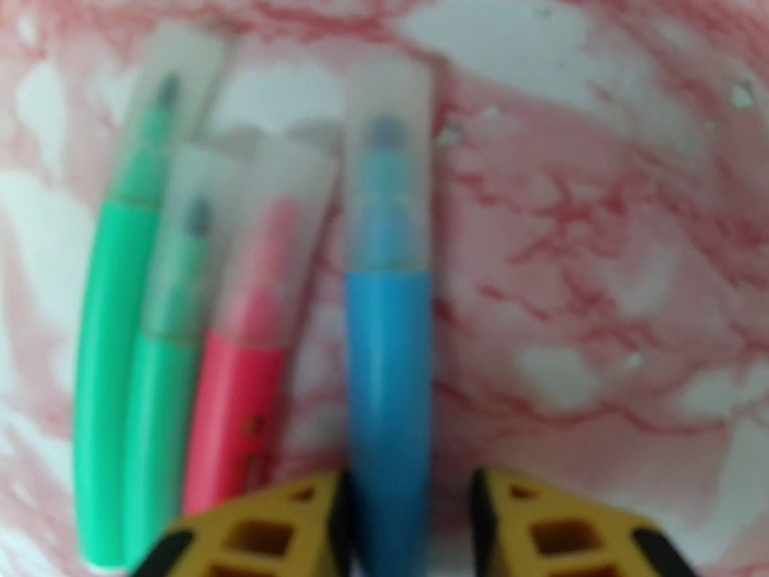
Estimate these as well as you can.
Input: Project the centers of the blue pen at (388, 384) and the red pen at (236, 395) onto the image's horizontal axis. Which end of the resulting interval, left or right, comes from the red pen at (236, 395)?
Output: left
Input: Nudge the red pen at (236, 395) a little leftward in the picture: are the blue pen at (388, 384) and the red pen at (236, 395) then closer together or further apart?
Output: further apart
